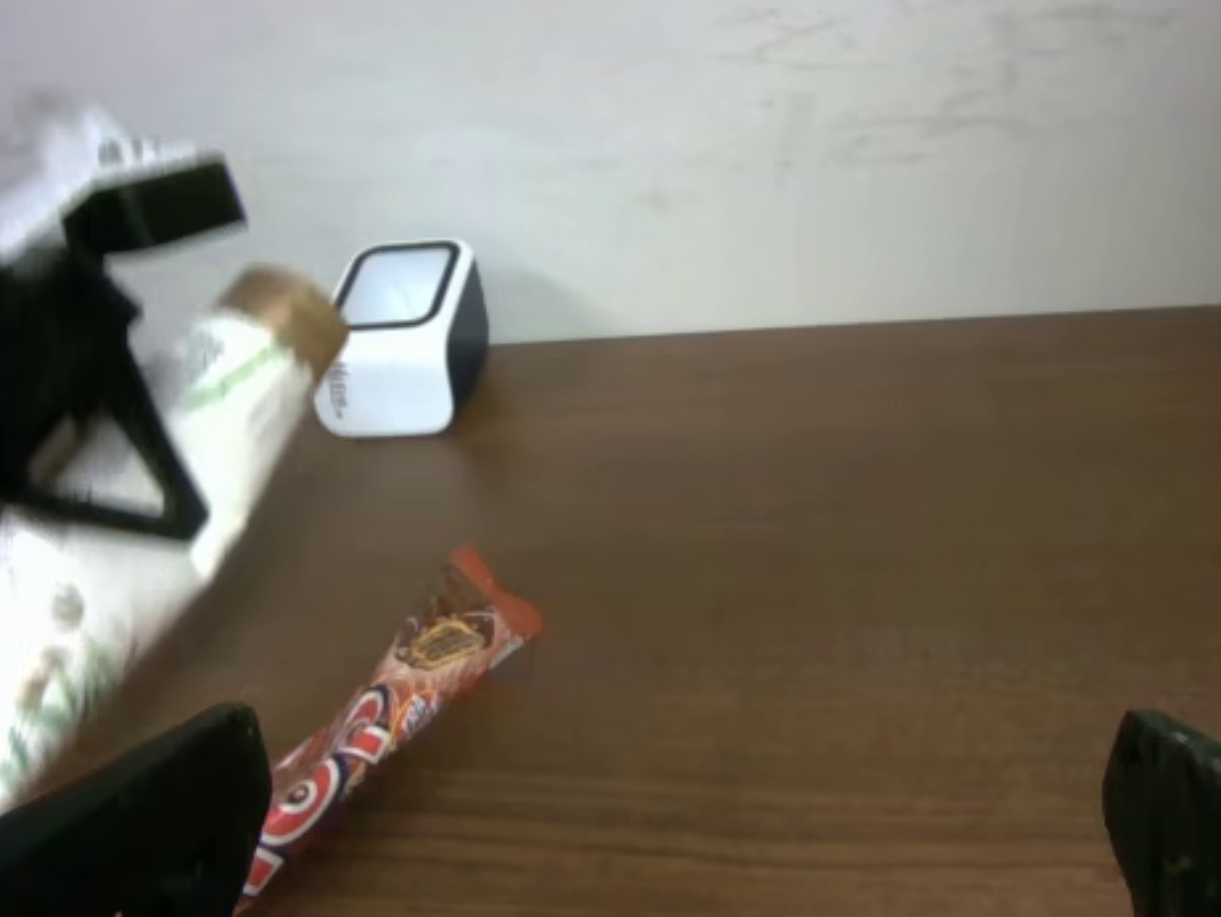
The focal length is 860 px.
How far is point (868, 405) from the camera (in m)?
0.509
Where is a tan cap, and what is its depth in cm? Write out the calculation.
Pixel: (276, 294)
Edges: (242, 275), (339, 348)
Size in the image = √((339 − 242)² + (348 − 275)²) = 121 px
Real size ≈ 4.4 cm
Depth = focal length × real size ÷ size in the image = 860 × 4.4 ÷ 121 = 31.3 cm
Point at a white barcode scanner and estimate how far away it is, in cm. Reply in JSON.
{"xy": [400, 384], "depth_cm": 51.7}
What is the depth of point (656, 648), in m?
0.348
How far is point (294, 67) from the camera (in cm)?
56.9
